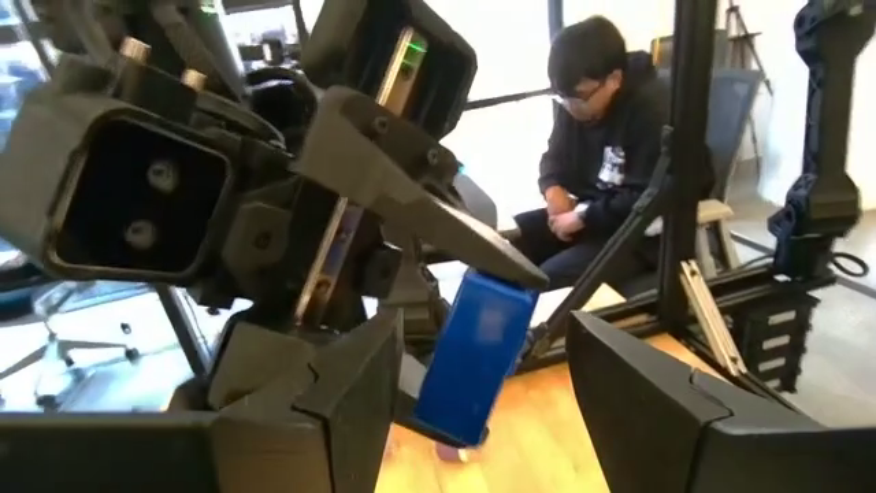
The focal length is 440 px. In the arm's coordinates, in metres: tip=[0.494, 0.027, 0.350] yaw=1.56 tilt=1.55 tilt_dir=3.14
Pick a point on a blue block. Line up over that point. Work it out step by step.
Blue block: at (472, 358)
Going straight down, the gripper lands at: (482, 328)
Gap right in the picture ≈ -0.003 m
Gap up in the picture ≈ -0.015 m
Picture right, in the arm's axes = (cos(yaw), sin(yaw)) = (cos(1.56), sin(1.56)) = (0.011, 1.000)
Picture up, in the arm's axes = (-sin(yaw), cos(yaw)) = (-1.000, 0.011)
Move = gap right × picture right + gap up × picture up = -0.003 × (0.011, 1.000) + (-0.015) × (-1.000, 0.011) = (0.015, -0.003) m
Target = tip + move = (0.494, 0.027) + (0.015, -0.003) = (0.509, 0.024) m
Length of the move = √(0.015² + (-0.003)²) = 0.015 m
Lined up already (within 0.02 m)? 0.015 < 0.02, so yes
